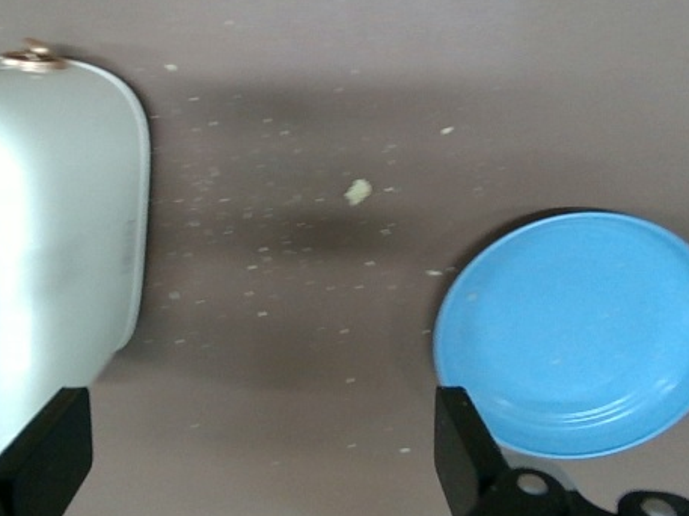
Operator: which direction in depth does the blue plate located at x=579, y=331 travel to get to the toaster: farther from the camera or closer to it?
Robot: closer
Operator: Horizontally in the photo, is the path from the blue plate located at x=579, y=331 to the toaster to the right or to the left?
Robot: left
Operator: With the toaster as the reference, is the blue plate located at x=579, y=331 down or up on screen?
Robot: down
